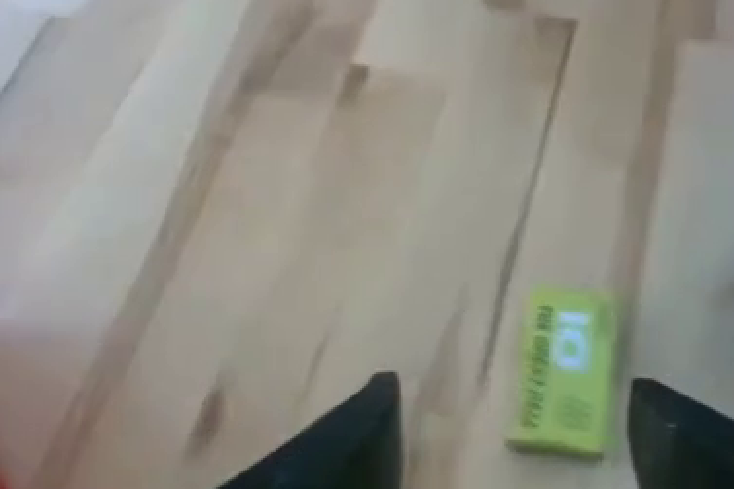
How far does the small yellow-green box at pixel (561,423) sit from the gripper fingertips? around 9.5 cm
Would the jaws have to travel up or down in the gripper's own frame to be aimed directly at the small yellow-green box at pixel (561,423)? down
